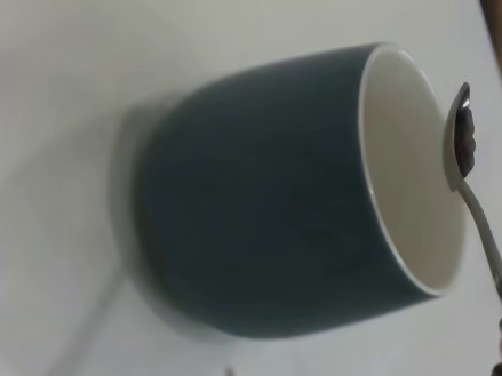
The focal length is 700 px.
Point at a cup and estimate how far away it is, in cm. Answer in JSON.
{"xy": [296, 210], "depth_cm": 19.8}
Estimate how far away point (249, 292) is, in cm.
21.9
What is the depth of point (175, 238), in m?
0.22
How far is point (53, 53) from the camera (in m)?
0.22
